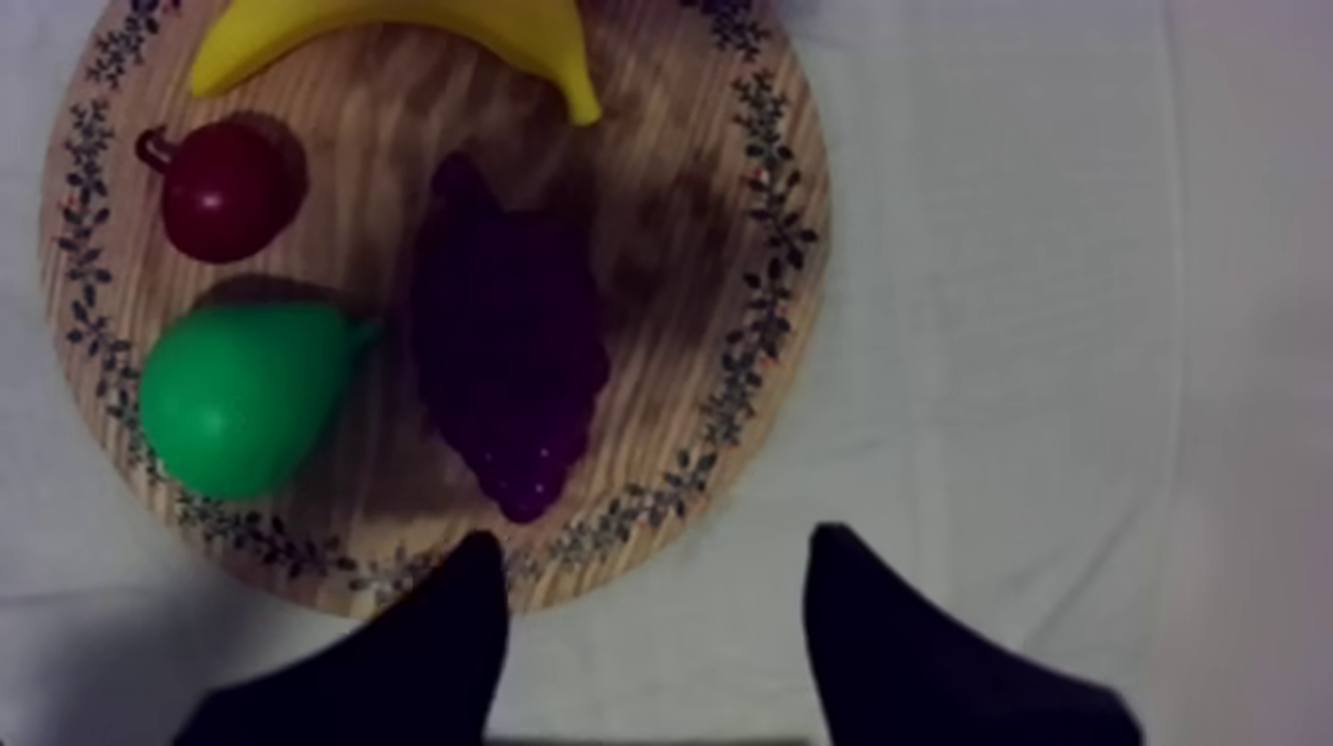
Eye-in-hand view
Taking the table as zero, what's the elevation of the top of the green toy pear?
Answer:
5.8 centimetres
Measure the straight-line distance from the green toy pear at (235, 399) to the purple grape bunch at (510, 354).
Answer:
8.7 centimetres
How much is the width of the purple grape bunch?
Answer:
6.0 centimetres
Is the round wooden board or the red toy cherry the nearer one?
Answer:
the red toy cherry
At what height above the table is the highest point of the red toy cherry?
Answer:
4.2 centimetres
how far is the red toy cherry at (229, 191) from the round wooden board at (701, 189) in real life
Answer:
16.5 centimetres
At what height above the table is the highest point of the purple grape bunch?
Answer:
4.6 centimetres
